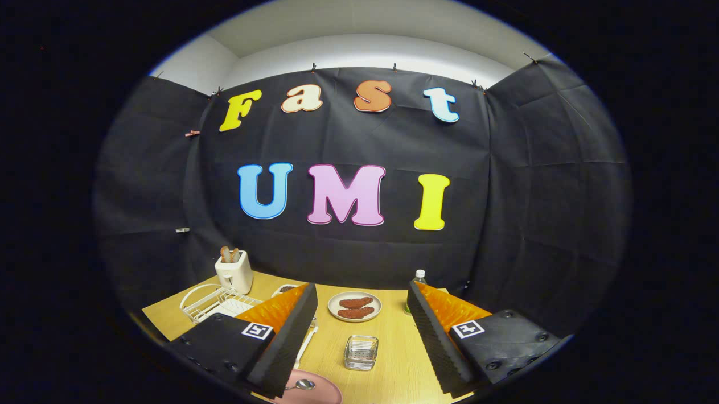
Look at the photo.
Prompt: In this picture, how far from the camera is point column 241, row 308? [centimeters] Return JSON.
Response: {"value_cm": 46.7}

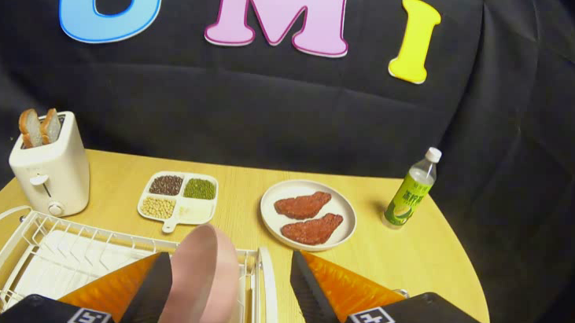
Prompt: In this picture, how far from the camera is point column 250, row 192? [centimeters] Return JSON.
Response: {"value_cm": 55.0}

